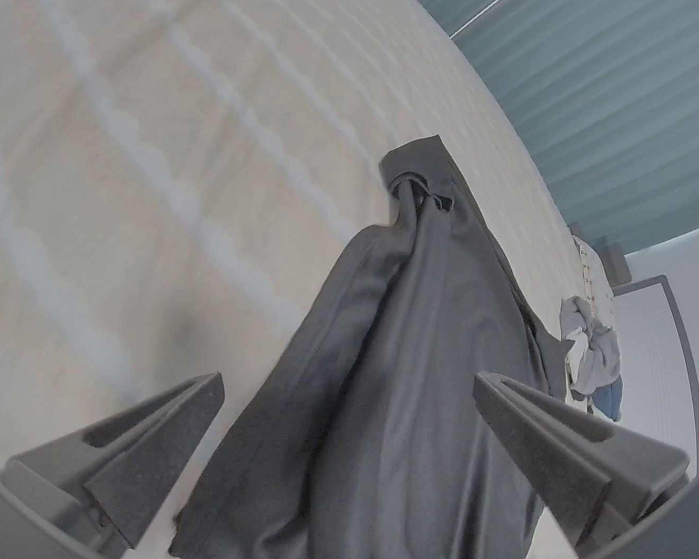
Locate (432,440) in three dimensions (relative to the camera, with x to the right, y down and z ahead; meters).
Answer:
(0.060, 0.119, 0.182)

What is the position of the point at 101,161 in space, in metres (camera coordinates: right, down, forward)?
(-0.122, -0.054, 0.096)

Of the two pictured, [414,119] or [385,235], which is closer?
[385,235]

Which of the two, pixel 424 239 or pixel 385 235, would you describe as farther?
pixel 424 239

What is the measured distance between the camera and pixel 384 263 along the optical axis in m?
0.19

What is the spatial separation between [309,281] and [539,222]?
0.73m

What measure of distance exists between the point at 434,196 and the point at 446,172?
42 mm

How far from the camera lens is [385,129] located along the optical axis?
25.1 centimetres

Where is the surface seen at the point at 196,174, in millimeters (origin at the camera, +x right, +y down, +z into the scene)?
(-83, -55, 128)

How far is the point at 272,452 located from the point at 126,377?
7.0 centimetres

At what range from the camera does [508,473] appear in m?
0.24

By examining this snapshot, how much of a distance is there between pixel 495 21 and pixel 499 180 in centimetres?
115.7

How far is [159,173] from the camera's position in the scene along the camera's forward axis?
11.5 cm

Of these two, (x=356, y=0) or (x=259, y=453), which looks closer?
(x=259, y=453)

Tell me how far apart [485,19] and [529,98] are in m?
0.46

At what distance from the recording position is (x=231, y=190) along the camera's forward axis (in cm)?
13.9

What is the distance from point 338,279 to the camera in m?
0.17

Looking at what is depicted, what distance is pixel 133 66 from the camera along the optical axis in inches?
4.20

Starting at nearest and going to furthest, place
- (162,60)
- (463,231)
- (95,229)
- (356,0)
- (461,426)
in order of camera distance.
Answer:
(95,229) → (162,60) → (461,426) → (463,231) → (356,0)

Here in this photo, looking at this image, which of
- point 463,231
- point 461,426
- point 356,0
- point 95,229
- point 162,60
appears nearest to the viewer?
point 95,229

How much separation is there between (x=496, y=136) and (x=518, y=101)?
861 mm

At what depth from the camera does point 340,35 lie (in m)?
0.26

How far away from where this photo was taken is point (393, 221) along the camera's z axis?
218mm
